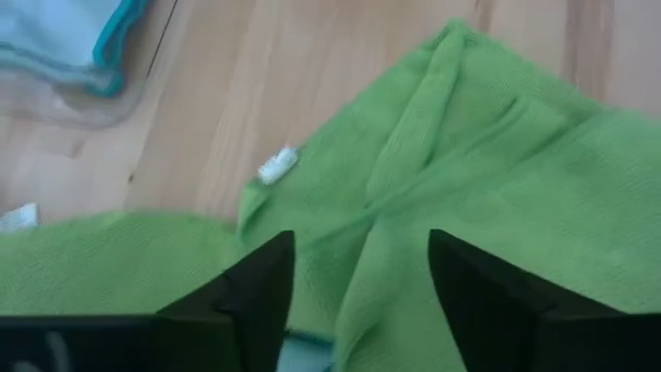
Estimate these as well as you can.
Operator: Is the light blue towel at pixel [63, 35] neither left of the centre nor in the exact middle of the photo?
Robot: no
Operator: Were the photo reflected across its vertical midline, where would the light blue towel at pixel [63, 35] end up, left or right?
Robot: right
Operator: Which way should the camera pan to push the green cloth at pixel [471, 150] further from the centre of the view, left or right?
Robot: left
